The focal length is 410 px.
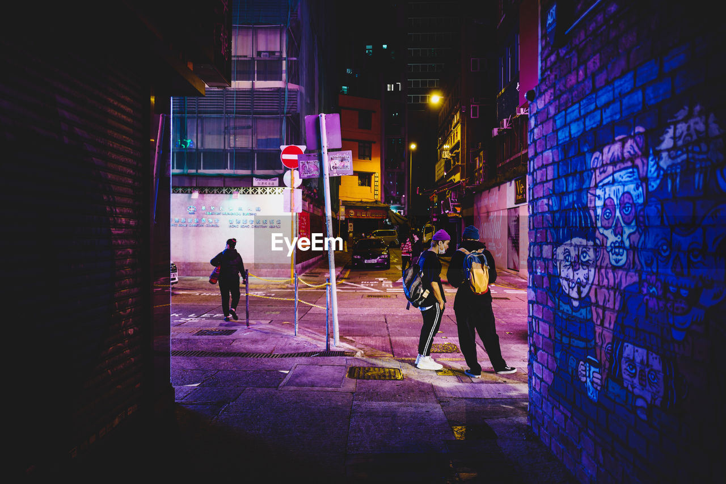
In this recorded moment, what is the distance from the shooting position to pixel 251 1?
1986cm

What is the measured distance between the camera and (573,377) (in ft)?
11.2

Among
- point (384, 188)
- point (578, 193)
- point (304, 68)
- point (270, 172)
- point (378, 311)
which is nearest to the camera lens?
point (578, 193)

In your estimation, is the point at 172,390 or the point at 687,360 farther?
the point at 172,390

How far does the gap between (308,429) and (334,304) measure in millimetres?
3472

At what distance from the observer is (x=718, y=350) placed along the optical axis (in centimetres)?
197

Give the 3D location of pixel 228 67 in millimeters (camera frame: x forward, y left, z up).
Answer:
(5965, 1945, 2525)

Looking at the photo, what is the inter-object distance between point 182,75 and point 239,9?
1838cm

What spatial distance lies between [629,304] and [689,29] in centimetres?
161

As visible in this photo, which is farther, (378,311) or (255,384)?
(378,311)

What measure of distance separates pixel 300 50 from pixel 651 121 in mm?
21891

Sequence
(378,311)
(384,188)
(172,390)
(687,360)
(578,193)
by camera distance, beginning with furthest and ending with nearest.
1. (384,188)
2. (378,311)
3. (172,390)
4. (578,193)
5. (687,360)

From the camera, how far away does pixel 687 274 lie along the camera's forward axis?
7.18 feet

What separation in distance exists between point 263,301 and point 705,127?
39.8ft

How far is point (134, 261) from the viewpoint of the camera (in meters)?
4.13

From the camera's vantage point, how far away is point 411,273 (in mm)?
6199

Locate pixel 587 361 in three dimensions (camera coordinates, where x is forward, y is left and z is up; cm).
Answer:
(320, -175, -93)

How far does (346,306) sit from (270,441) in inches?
317

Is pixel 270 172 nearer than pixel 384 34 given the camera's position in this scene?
Yes

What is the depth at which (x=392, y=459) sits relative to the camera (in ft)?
11.8

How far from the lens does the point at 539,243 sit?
4.09 meters

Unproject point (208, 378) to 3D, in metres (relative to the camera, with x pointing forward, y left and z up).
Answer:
(5.78, 2.17, -1.91)

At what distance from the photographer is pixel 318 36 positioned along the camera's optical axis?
2973 centimetres
